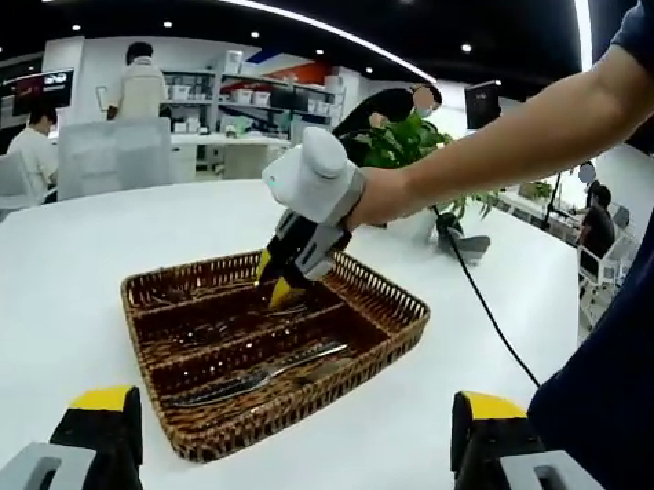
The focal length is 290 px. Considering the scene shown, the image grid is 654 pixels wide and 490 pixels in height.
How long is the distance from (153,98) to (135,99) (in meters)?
0.139

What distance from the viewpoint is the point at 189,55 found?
3513 mm

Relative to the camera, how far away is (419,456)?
0.219 meters

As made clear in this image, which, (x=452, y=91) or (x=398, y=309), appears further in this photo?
(x=452, y=91)

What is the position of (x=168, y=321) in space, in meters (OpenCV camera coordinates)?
(-0.183, 0.089, 0.294)

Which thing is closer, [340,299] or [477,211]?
[340,299]

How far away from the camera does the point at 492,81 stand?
142.4 cm

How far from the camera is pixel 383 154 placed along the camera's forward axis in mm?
675

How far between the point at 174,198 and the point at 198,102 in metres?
3.918

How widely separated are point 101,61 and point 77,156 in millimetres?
4103

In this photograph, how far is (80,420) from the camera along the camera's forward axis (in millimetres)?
53

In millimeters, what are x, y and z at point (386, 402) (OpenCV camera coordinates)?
(68, 171, 281)

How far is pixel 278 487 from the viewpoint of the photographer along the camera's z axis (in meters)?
0.175

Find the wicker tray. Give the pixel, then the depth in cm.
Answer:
(201, 435), 16.2 cm

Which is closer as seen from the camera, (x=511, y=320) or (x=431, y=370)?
(x=431, y=370)

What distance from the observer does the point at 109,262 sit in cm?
41.6

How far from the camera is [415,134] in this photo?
0.674 metres

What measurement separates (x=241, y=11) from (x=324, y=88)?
7.110ft
